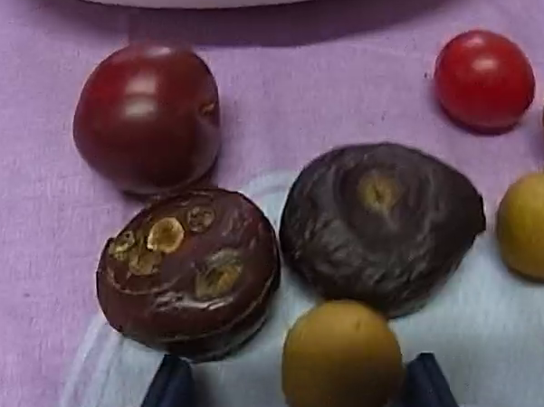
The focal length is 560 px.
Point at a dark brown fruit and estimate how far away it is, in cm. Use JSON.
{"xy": [377, 222], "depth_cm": 12.3}
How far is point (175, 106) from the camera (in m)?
0.129
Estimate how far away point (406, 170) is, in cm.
13.0
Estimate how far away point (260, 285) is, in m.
0.116
